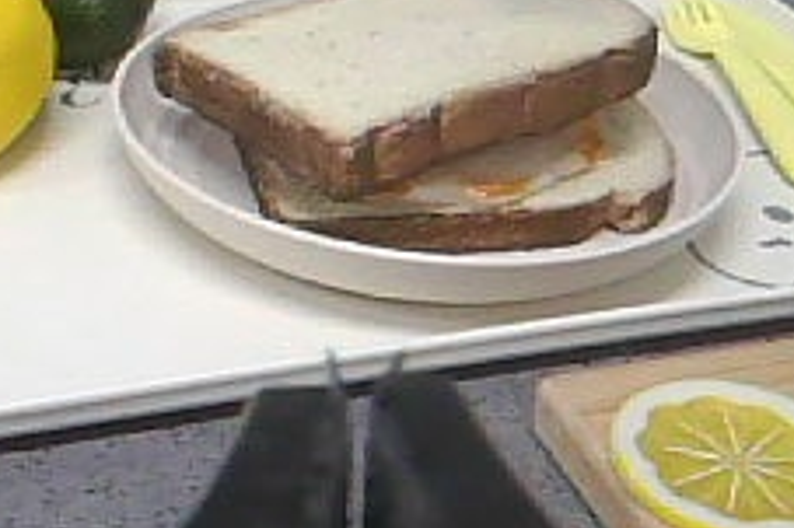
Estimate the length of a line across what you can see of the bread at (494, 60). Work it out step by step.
Actual size ≈ 13.8 cm
Endpoints: (210, 121), (651, 28)
Size in the image = √((651 − 210)² + (121 − 28)²) = 451 px
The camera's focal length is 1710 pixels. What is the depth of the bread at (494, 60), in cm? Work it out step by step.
Distance = focal length × actual size / size in the image = 1710 × 13.8 / 451 = 52.3 cm
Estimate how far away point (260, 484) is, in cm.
10.4
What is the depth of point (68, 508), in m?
0.395
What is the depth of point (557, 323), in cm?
45.9
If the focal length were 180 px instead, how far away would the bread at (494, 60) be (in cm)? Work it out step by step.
Distance = focal length × actual size / size in the image = 180 × 13.8 / 451 = 5.5 cm
